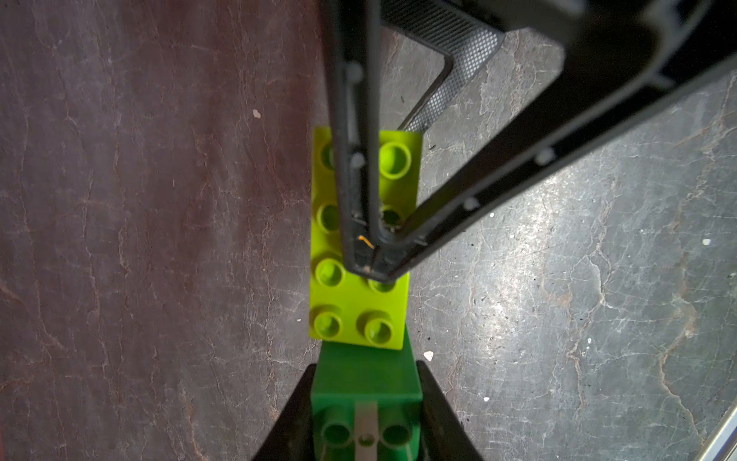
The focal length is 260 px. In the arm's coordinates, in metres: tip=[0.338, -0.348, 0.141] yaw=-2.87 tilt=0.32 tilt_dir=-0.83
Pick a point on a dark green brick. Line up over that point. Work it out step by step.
Dark green brick: at (367, 375)
Where the gripper would land: (366, 375)
Offset right in the image ≈ 0.003 m
Offset up in the image ≈ 0.013 m
Image right, in the arm's axes = (cos(yaw), sin(yaw)) = (cos(-2.87), sin(-2.87)) = (-0.963, -0.268)
Image up, in the arm's axes = (-sin(yaw), cos(yaw)) = (0.268, -0.963)
Move = offset right · image right + offset up · image up = 0.003 · (-0.963, -0.268) + 0.013 · (0.268, -0.963) = (0.001, -0.013) m
Target = tip + move = (0.338, -0.348) + (0.001, -0.013) = (0.339, -0.361) m
Length of the move = √(0.001² + (-0.013)²) = 0.013 m
Lined up before moving (within 0.02 m)? 0.013 < 0.02, so yes
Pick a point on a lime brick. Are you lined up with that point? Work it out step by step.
Lime brick: at (359, 295)
Where the gripper would land: (366, 375)
Offset right in the image ≈ 0.000 m
Offset up in the image ≈ 0.033 m
Image right, in the arm's axes = (cos(yaw), sin(yaw)) = (cos(-2.87), sin(-2.87)) = (-0.963, -0.268)
Image up, in the arm's axes = (-sin(yaw), cos(yaw)) = (0.268, -0.963)
Move = offset right · image right + offset up · image up = 0.000 · (-0.963, -0.268) + 0.033 · (0.268, -0.963) = (0.009, -0.032) m
Target = tip + move = (0.338, -0.348) + (0.009, -0.032) = (0.347, -0.380) m
Length of the move = √(0.009² + (-0.032)²) = 0.033 m
Lined up (within 0.02 m)? 0.033 ≥ 0.02, so no
